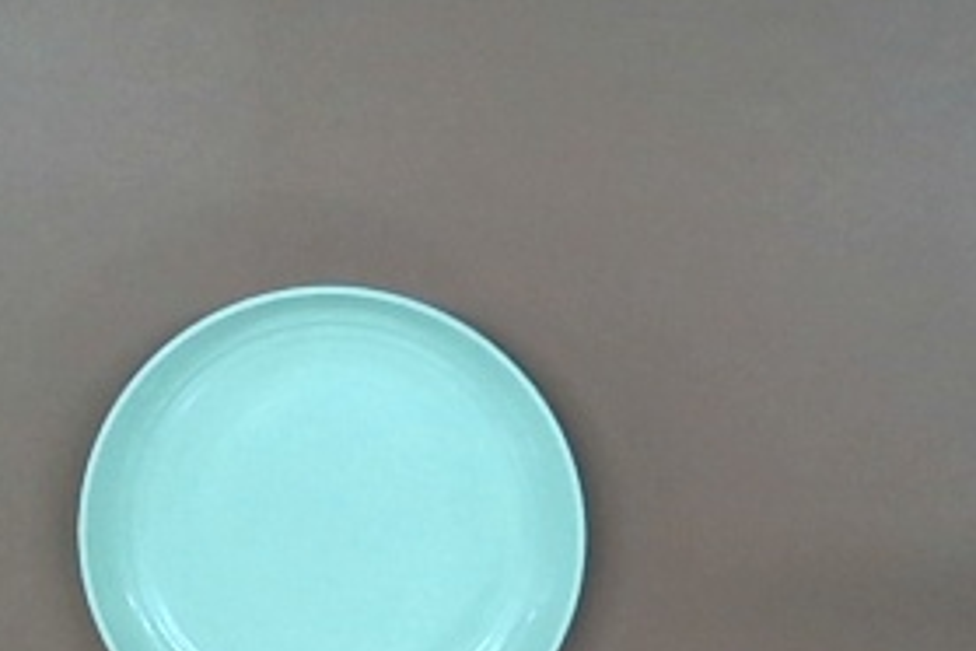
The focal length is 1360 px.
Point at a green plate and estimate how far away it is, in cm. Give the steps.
Location: (334, 512)
Edge pixels: (82, 535), (582, 535)
Size in the image = 582 - 82 = 500 px
True size ≈ 19.7 cm
Depth = focal length * true size / size in the image = 1360 * 19.7 / 500 = 53.6 cm
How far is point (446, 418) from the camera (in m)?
0.54
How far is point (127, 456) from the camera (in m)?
0.53
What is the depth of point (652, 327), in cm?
54.0
